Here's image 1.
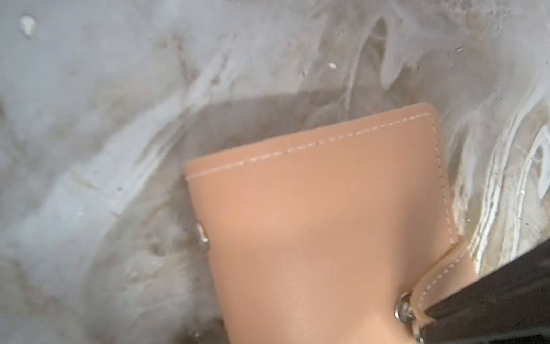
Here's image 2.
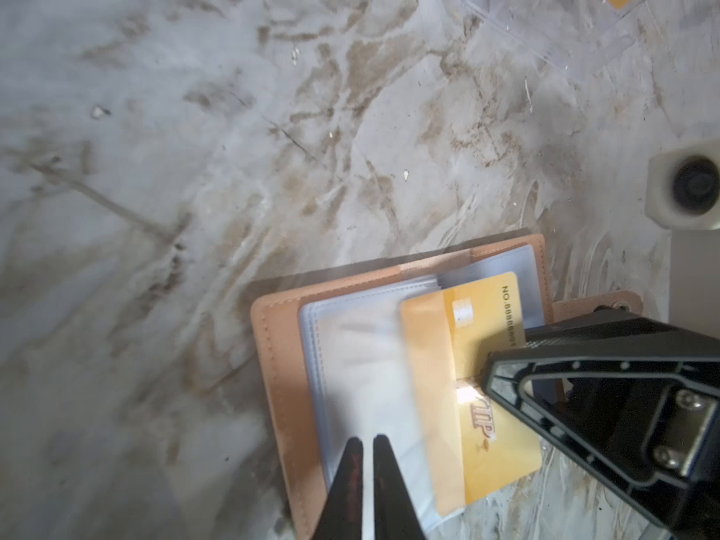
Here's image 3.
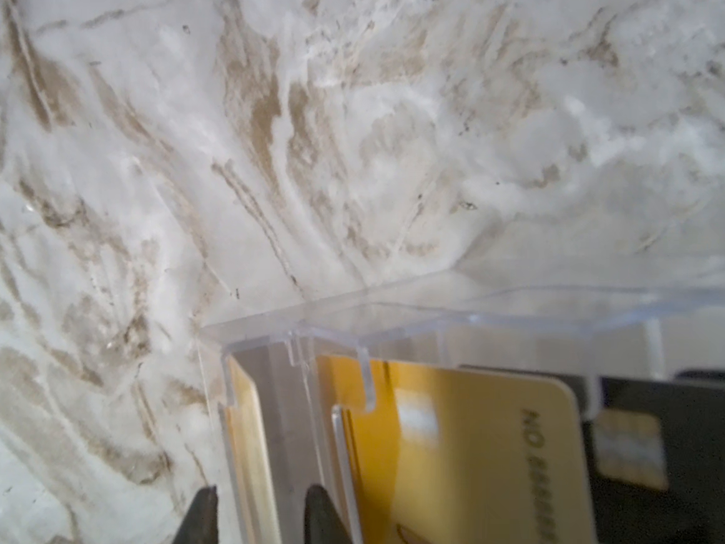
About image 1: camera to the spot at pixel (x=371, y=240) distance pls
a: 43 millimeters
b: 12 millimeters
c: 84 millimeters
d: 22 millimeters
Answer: c
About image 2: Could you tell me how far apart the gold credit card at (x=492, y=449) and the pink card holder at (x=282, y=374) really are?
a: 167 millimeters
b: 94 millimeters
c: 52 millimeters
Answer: b
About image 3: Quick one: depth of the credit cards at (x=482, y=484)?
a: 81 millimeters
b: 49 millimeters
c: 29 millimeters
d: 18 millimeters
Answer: a
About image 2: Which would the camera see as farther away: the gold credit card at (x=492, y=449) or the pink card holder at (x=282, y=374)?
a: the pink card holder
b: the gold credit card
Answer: b
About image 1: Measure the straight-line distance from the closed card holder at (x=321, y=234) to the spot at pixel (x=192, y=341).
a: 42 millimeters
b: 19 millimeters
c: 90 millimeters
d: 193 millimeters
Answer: a
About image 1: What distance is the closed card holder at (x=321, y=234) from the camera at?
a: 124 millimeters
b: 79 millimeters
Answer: b
